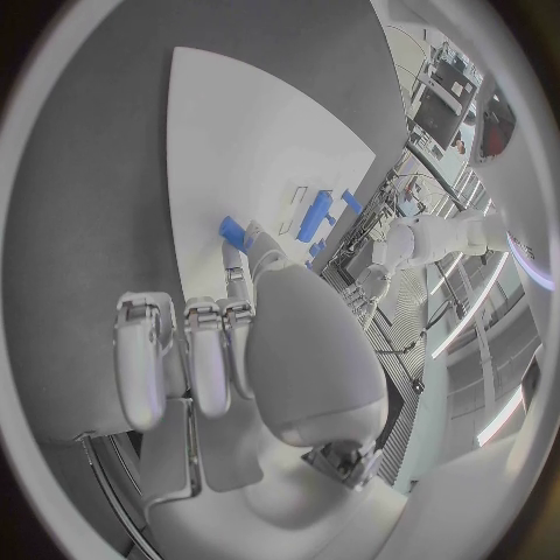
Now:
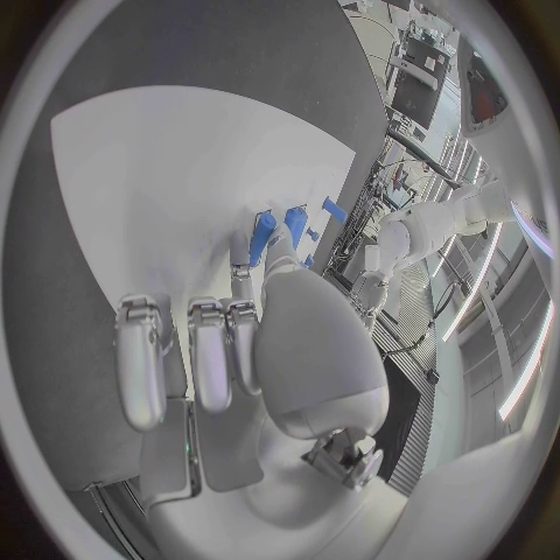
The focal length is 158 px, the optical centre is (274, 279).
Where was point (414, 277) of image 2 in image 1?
[413, 289]
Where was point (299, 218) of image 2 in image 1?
[325, 201]
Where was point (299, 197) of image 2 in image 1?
[327, 183]
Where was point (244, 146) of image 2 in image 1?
[302, 130]
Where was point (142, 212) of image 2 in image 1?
[226, 153]
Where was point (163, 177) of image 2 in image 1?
[248, 133]
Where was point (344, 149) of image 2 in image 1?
[366, 150]
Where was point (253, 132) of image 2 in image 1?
[309, 122]
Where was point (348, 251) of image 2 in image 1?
[353, 248]
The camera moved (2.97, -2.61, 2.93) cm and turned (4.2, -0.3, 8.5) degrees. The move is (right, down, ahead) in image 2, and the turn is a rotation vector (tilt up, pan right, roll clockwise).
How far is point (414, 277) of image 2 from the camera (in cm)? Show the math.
Same point in image 1: (413, 289)
Lens distortion: too large to triangulate
Depth ≈ 187.9 cm
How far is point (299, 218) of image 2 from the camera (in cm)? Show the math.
Same point in image 1: (325, 201)
Lens distortion: too large to triangulate
Depth ≈ 14.9 cm
